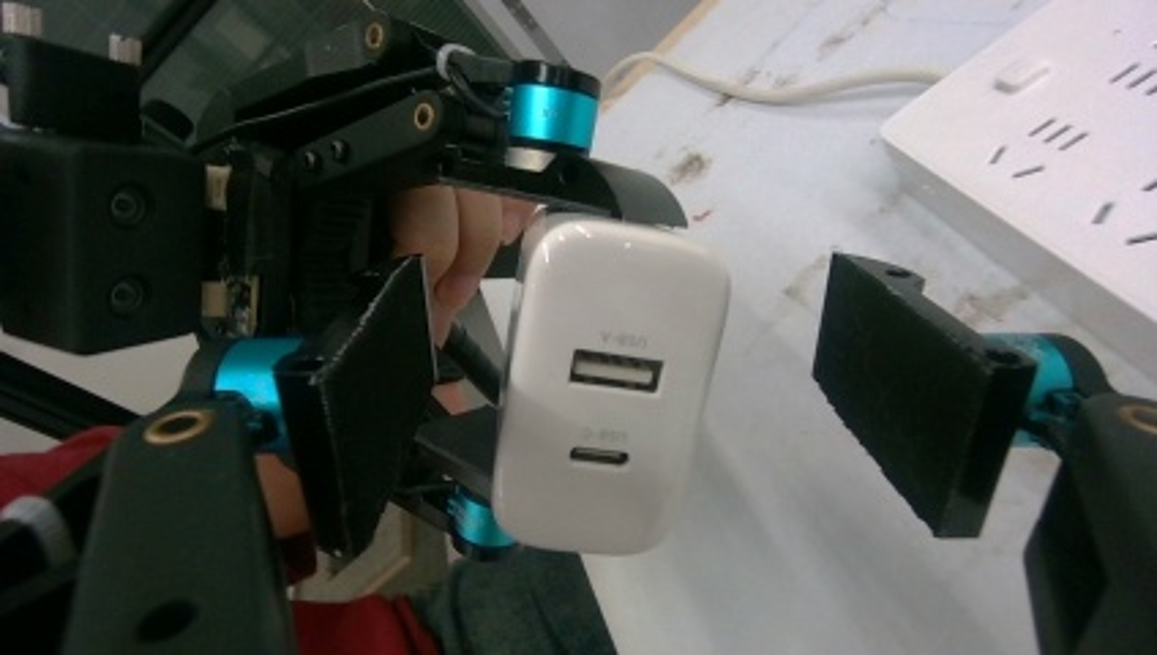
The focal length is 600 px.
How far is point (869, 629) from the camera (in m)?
0.17
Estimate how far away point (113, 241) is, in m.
0.13
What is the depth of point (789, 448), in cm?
21.3
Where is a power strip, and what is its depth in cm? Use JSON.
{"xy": [1021, 143], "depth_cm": 19.1}
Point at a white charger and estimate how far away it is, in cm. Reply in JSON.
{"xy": [623, 287], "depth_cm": 8.2}
